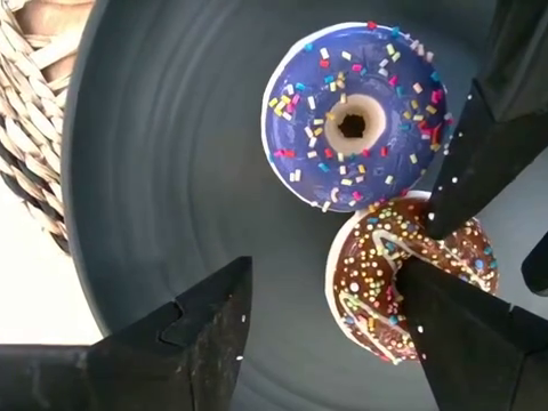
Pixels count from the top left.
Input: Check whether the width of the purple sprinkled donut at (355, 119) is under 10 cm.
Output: Yep
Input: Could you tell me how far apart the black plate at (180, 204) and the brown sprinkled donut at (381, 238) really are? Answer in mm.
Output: Approximately 55 mm
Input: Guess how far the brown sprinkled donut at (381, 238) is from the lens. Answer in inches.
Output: Approximately 3.8 in
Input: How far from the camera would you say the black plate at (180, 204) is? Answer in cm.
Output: Approximately 10.2 cm
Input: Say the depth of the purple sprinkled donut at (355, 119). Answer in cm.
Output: Approximately 9.3 cm
